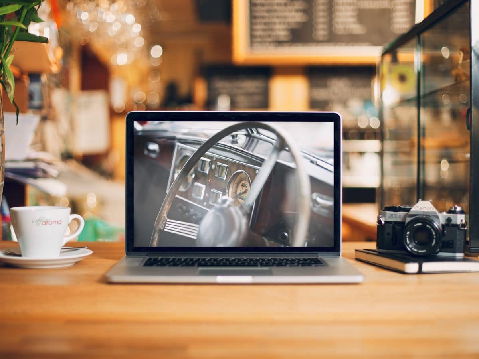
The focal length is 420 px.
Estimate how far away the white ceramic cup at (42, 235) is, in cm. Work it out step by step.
Edge pixels: (11, 224), (84, 224)
Physical size ≈ 12.2 cm
Size in the image = 84 − 11 = 73 px
Depth = focal length × physical size ÷ size in the image = 420 × 12.2 ÷ 73 = 70.2 cm
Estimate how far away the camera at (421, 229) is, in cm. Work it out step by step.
Edge pixels: (376, 228), (466, 228)
Physical size ≈ 16.1 cm
Size in the image = 466 − 376 = 90 px
Depth = focal length × physical size ÷ size in the image = 420 × 16.1 ÷ 90 = 75.1 cm
